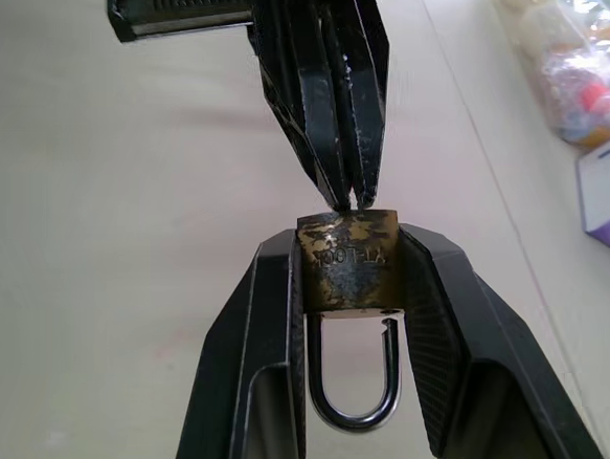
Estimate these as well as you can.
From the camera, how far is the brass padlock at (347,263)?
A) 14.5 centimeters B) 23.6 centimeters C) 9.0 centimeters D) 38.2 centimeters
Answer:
C
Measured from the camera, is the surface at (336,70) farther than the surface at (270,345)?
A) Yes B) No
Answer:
A
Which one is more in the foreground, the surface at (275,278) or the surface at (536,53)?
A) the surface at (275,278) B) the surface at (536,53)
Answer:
A
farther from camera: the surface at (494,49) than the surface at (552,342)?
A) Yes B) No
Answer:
A
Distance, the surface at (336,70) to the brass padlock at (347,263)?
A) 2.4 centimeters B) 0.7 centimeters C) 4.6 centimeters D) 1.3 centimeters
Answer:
C
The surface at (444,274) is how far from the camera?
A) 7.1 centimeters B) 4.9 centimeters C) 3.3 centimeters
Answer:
A
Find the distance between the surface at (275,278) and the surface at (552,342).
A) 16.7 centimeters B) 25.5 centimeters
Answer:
B
